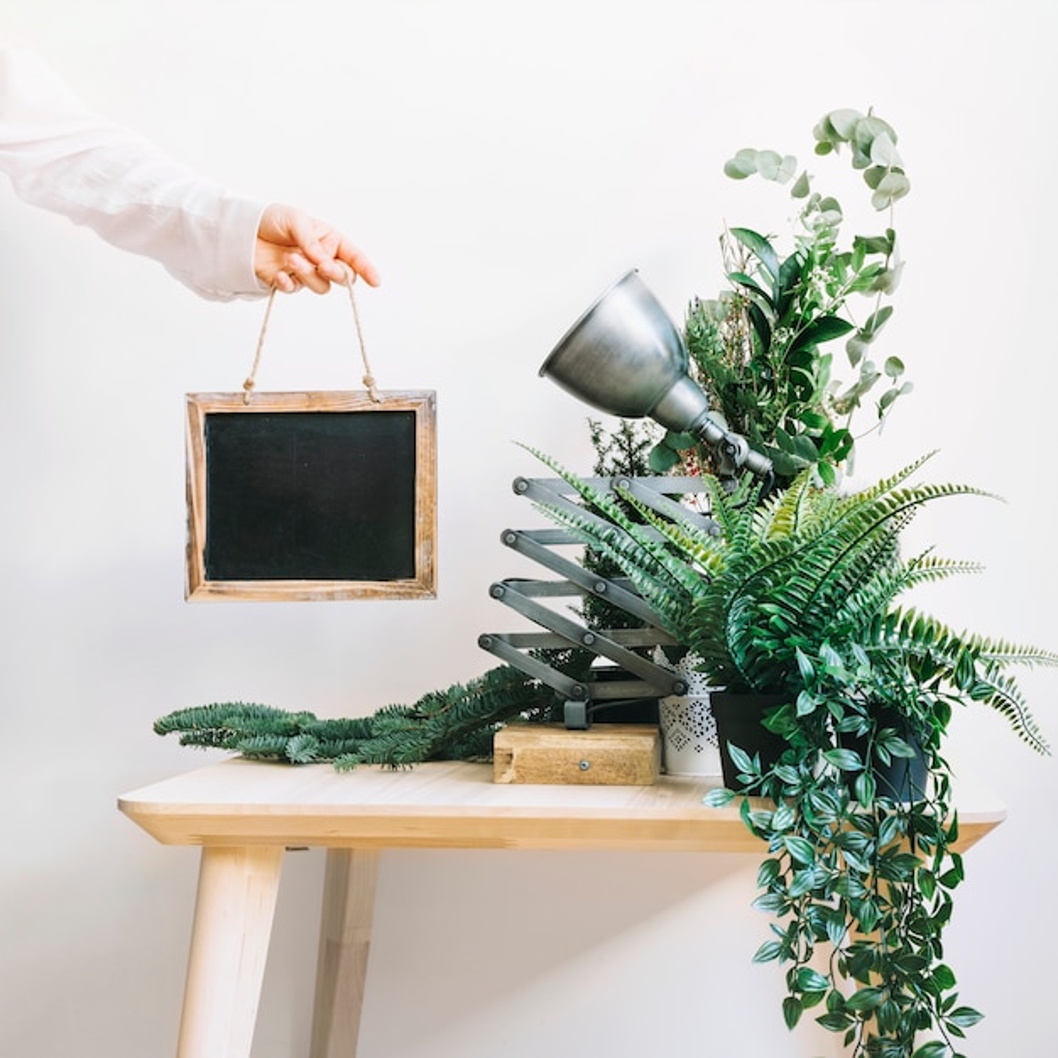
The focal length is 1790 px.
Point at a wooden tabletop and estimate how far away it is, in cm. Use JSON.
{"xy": [443, 812], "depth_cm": 203.4}
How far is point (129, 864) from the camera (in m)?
3.099
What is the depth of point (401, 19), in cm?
314.8
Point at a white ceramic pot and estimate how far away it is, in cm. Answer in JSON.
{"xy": [688, 725], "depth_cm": 230.0}
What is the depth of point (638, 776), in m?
2.189
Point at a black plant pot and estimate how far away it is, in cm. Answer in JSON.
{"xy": [746, 730], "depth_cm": 205.6}
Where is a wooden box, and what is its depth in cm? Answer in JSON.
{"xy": [578, 754], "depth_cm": 220.3}
